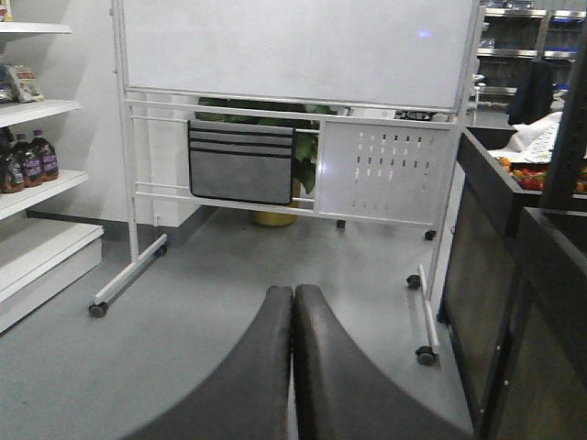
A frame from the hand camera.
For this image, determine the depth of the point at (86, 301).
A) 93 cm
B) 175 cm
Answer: B
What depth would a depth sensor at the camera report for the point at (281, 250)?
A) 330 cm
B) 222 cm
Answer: B
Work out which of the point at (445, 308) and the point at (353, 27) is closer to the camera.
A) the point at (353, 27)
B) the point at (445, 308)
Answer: A
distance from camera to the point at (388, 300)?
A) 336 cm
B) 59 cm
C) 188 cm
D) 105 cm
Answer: C
